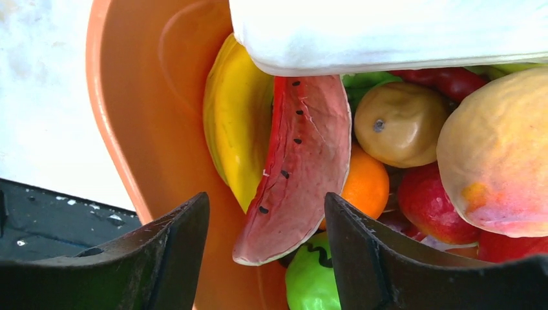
To line the gripper up with the watermelon slice located at (305, 172), it needs to move 0.023m right.
The depth of the watermelon slice located at (305, 172) is 0.171m.
